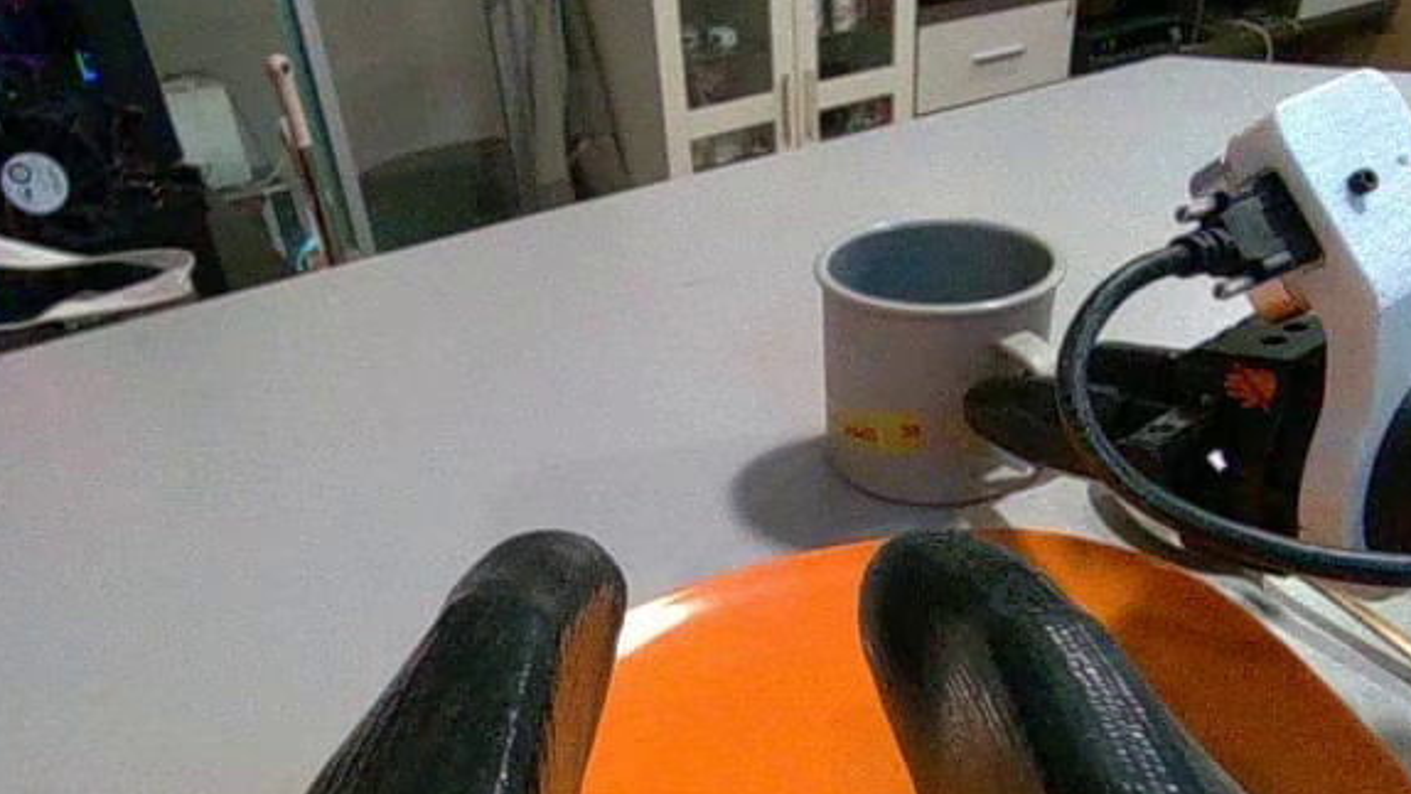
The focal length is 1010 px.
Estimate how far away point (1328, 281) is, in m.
0.20
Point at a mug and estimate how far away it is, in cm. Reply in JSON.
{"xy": [957, 320], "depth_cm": 31.2}
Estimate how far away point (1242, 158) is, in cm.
20.7
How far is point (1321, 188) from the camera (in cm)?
19.9
